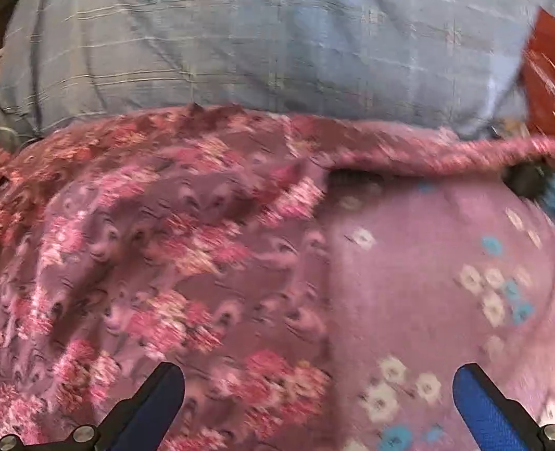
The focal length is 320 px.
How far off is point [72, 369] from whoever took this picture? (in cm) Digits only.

18.7

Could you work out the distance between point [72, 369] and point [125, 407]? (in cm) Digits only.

16.7

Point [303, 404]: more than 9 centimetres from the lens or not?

yes

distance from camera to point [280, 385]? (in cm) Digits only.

18.4

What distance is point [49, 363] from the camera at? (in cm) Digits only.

18.9

